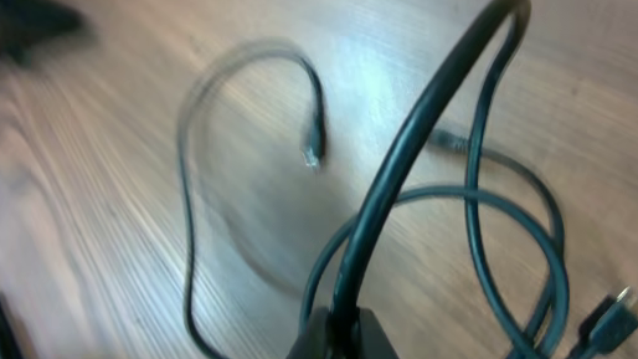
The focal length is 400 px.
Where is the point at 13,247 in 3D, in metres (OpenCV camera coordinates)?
(-0.366, 0.082, 0.504)

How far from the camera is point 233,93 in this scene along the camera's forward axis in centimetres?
37.7

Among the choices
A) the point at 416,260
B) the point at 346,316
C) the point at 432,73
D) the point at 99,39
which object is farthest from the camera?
the point at 99,39

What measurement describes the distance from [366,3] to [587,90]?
0.179 metres

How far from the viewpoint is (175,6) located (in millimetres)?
452

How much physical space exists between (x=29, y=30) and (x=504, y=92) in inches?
10.58

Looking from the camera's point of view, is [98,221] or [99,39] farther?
[99,39]

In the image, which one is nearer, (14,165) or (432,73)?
(432,73)

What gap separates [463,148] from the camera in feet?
0.852

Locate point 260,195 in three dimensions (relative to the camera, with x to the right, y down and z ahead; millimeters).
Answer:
(-47, 13, 335)

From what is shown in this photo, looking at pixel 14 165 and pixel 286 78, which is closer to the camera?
pixel 286 78

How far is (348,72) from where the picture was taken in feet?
1.045

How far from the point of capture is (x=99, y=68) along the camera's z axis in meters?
0.499

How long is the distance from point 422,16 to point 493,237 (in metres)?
0.170

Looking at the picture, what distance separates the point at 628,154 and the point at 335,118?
193mm

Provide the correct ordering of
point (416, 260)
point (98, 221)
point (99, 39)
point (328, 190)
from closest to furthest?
1. point (416, 260)
2. point (328, 190)
3. point (98, 221)
4. point (99, 39)

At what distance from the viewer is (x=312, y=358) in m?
0.068

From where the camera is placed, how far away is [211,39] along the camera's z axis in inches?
16.09

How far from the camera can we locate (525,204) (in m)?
0.235

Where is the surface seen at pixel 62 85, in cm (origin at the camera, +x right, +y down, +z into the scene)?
(-32.6, -12.0, 53.2)

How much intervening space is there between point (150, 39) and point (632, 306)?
491 millimetres

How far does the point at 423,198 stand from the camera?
26.6 cm

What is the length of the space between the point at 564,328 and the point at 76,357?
0.427 metres
